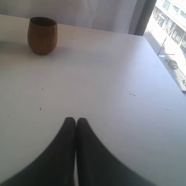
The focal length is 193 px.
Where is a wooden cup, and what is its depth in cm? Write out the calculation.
Location: (42, 35)
Endpoints: (42, 16), (42, 54)
Size in the image = 54 - 16 = 38 px
Physical size ≈ 9.7 cm
Distance = focal length × physical size / size in the image = 193 × 9.7 / 38 = 49.3 cm
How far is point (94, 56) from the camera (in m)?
0.533
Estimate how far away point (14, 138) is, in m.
0.285
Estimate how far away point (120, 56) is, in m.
0.556
